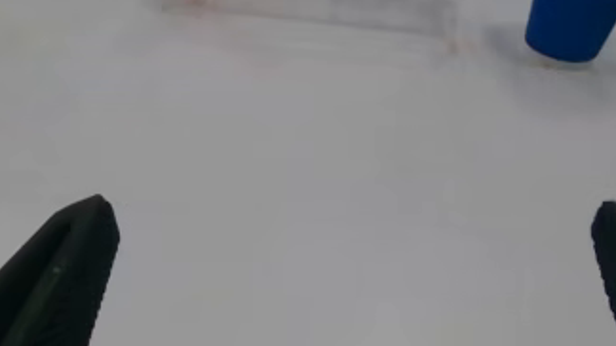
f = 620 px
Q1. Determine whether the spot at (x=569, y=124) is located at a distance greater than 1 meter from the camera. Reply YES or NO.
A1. NO

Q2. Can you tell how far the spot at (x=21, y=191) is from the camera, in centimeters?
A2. 33.1 centimeters

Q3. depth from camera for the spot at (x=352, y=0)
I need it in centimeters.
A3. 53.0 centimeters

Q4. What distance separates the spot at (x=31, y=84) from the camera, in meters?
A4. 0.414 meters

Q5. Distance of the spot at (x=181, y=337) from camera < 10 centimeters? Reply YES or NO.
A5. NO

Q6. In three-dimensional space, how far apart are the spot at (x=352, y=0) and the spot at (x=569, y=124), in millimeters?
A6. 204 millimeters

